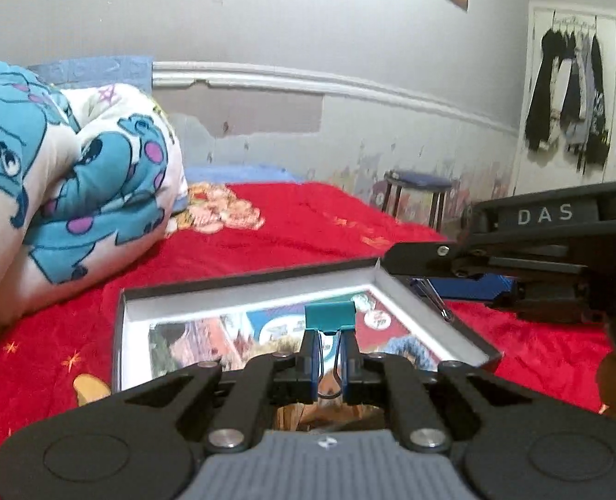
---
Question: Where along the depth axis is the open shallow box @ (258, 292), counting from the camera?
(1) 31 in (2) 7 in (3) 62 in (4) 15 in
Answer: (4) 15 in

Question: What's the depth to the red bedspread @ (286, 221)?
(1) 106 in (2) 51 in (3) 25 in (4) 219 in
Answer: (3) 25 in

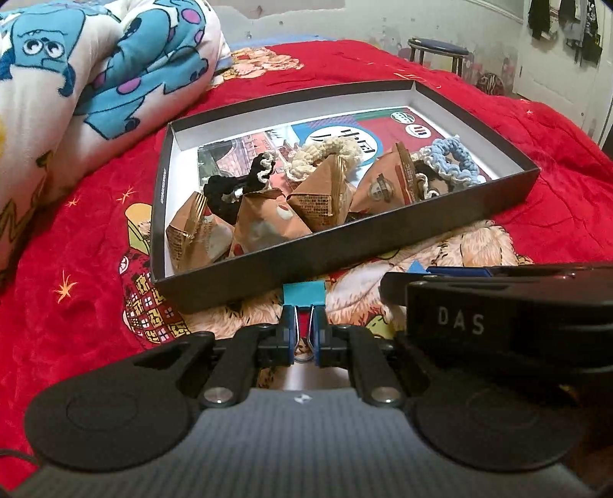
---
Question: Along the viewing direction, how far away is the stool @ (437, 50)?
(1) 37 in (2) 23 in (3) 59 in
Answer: (1) 37 in

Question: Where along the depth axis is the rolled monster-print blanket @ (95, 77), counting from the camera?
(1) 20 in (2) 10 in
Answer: (2) 10 in

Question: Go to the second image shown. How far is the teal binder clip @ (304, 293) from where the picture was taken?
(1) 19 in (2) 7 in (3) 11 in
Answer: (2) 7 in

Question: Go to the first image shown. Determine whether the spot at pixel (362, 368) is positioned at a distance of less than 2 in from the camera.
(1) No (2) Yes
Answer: (1) No

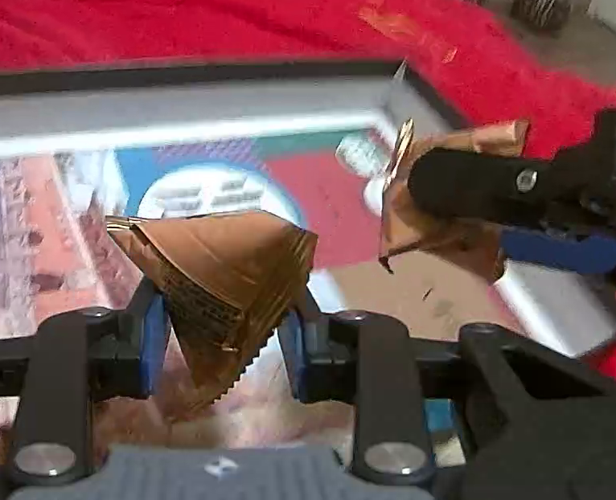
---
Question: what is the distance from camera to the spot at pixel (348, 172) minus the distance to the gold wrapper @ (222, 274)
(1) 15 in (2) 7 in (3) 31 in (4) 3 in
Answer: (2) 7 in

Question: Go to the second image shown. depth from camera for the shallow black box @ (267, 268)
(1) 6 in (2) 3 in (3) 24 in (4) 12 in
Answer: (1) 6 in

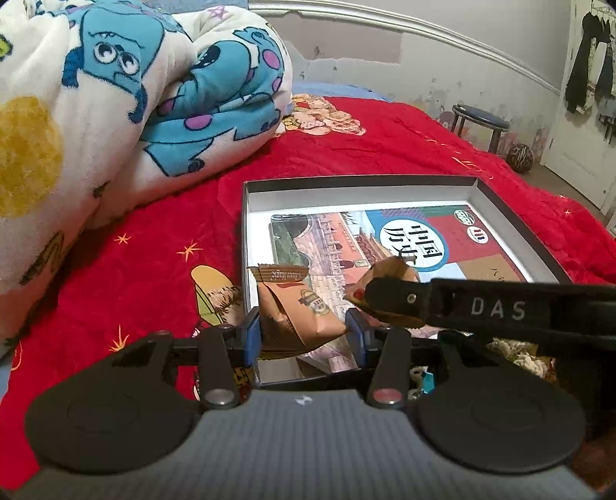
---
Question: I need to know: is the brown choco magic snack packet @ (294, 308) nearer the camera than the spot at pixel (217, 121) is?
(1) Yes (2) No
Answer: (1) Yes

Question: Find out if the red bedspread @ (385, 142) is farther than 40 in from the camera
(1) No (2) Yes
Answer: (1) No

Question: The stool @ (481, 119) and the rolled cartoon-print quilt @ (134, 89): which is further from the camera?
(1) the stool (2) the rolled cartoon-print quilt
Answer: (1) the stool

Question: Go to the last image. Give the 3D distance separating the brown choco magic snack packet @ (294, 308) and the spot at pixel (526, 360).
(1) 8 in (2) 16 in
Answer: (1) 8 in

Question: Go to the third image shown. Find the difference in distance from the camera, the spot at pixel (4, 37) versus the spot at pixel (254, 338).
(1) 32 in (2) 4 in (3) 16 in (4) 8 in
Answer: (4) 8 in

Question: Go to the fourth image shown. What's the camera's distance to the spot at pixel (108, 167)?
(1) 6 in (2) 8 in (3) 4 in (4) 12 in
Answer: (2) 8 in

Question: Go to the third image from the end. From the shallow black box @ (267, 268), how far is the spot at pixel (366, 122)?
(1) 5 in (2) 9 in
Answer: (2) 9 in

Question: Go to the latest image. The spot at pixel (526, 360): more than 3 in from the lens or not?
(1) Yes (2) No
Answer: (1) Yes

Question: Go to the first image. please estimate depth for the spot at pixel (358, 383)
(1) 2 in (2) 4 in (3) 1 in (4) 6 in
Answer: (2) 4 in

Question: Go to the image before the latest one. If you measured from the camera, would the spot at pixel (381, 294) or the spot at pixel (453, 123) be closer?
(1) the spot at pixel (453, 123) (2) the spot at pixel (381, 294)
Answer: (2) the spot at pixel (381, 294)

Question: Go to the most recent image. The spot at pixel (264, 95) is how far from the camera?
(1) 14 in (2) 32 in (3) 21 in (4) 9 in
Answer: (1) 14 in

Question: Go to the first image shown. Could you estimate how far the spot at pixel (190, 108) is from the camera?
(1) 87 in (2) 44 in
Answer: (2) 44 in

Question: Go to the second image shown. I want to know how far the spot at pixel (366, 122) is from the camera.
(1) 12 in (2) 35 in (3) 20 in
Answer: (1) 12 in

